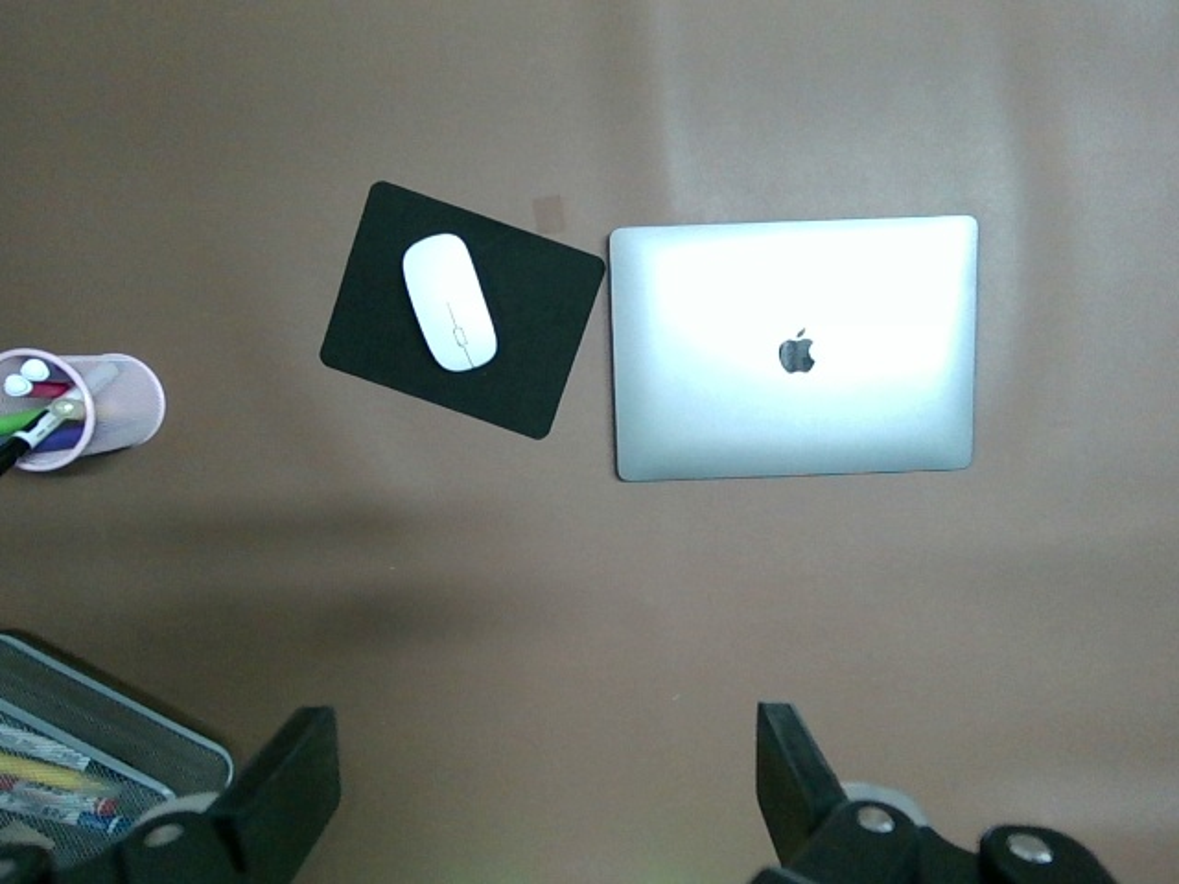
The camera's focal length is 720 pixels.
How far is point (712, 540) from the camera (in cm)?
62.6
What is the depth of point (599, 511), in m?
0.625
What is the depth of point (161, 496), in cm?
63.2
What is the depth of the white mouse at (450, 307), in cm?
58.4
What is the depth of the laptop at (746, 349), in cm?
60.2
